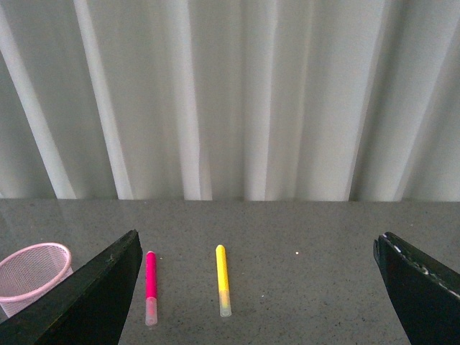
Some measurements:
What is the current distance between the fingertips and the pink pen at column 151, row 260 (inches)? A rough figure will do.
17 inches
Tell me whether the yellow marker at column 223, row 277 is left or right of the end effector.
Left
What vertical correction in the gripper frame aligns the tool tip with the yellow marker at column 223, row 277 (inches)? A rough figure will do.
Down by 12 inches
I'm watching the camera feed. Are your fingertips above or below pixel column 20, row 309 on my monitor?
Above
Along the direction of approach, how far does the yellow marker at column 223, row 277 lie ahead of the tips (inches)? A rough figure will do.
9 inches
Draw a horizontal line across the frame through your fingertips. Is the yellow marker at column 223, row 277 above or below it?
Below
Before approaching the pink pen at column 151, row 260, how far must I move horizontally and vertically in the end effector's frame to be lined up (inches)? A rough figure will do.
Left by 6 inches, then down by 12 inches
